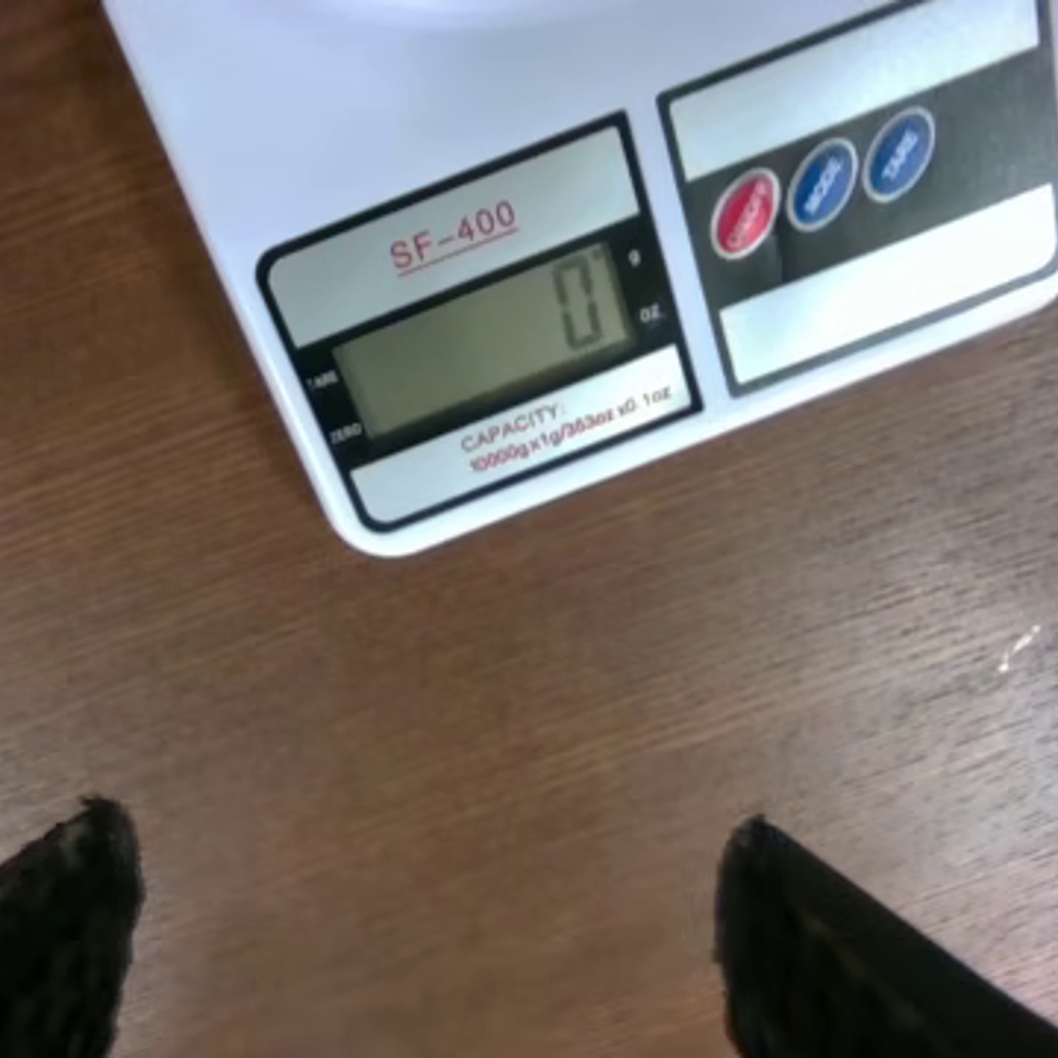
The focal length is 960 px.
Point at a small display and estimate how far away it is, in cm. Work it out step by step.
Location: (545, 321)
Edges: (355, 397), (619, 291)
Apparent span = sqrt((619 - 355)^2 + (397 - 291)^2) = 284 px
Physical span ≈ 5.1 cm
Distance = focal length * physical span / apparent span = 960 * 5.1 / 284 = 17.2 cm
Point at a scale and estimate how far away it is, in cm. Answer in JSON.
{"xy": [592, 221], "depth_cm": 16.5}
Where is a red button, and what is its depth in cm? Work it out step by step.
Location: (747, 204)
Edges: (714, 246), (778, 182)
Apparent span = sqrt((778 - 714)^2 + (246 - 182)^2) = 91 px
Physical span ≈ 1.5 cm
Distance = focal length * physical span / apparent span = 960 * 1.5 / 91 = 15.8 cm
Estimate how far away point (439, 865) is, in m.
0.219
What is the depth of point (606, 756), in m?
0.215
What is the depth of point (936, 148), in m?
0.166
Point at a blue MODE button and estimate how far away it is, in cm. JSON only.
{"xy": [903, 142], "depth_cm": 16.5}
